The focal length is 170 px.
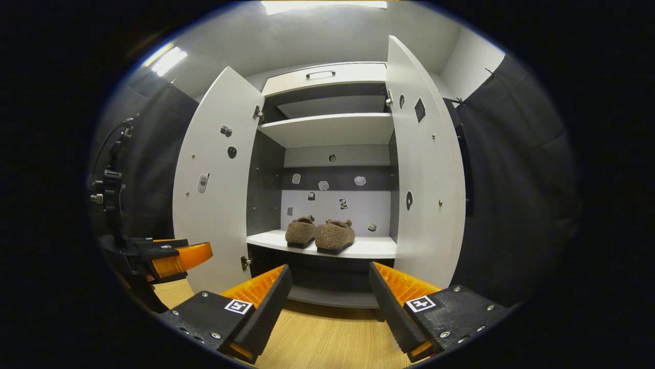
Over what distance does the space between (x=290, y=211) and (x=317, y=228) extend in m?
0.36

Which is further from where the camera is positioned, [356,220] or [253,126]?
[356,220]

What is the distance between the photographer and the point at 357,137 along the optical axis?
0.62 meters

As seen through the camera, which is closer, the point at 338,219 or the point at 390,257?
the point at 390,257

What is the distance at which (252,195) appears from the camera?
0.54m

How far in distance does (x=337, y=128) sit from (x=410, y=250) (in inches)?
19.27

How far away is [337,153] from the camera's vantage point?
0.74m

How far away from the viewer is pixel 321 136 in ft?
2.06

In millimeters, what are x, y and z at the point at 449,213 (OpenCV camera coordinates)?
(134, 31, 143)

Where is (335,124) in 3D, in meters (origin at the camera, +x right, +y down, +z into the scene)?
(0.027, -0.246, 0.517)

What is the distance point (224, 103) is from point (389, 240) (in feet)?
2.44

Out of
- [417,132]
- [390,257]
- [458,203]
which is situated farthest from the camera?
[390,257]

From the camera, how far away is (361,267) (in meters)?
0.62

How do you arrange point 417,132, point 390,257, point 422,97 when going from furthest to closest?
point 390,257
point 417,132
point 422,97

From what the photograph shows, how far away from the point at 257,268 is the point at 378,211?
1.836 ft

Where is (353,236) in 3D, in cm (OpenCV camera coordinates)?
(8.4, 17.4, 50.8)

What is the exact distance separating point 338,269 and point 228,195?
0.55 metres

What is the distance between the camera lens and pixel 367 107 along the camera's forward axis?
61.9 centimetres

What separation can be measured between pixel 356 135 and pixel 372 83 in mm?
237

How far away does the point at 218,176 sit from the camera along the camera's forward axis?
361 millimetres

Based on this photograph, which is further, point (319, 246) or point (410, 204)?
point (319, 246)

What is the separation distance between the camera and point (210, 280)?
11.14 inches

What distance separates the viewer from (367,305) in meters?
0.37
